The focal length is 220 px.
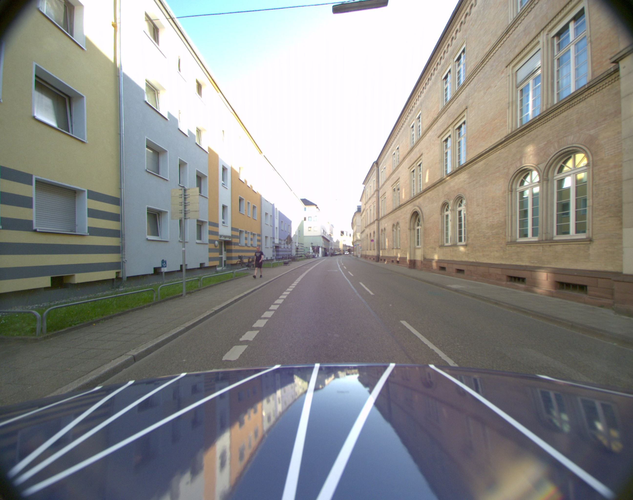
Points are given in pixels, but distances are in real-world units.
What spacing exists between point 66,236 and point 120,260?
4.99ft

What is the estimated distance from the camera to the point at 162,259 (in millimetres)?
9785

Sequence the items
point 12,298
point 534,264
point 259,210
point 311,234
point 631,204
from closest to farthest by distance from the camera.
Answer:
point 631,204 < point 12,298 < point 534,264 < point 259,210 < point 311,234

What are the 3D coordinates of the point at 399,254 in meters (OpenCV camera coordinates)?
(8.24, 0.20, 22.43)

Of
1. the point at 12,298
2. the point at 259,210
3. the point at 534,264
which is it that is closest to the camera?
the point at 12,298

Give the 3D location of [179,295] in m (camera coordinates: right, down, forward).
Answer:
(-4.80, 1.48, 7.72)

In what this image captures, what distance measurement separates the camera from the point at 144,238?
29.0 feet

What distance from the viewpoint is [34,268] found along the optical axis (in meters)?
5.47

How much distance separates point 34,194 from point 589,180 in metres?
14.6

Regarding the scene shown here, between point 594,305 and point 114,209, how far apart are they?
14.6 meters

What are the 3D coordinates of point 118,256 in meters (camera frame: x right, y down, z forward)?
(-6.95, 0.16, 7.76)

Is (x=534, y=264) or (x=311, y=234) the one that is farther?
(x=311, y=234)

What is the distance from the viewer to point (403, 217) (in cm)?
2107

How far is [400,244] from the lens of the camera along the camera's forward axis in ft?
72.1

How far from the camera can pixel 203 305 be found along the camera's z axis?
6.63 m

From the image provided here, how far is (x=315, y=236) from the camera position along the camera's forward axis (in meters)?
66.3

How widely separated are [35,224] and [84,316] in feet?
11.2

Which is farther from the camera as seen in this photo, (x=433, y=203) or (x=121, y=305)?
(x=433, y=203)

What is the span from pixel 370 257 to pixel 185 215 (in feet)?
105

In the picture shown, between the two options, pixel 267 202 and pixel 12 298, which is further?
pixel 267 202

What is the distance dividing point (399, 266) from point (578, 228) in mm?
15443

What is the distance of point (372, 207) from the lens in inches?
1363

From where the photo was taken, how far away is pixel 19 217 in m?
5.19
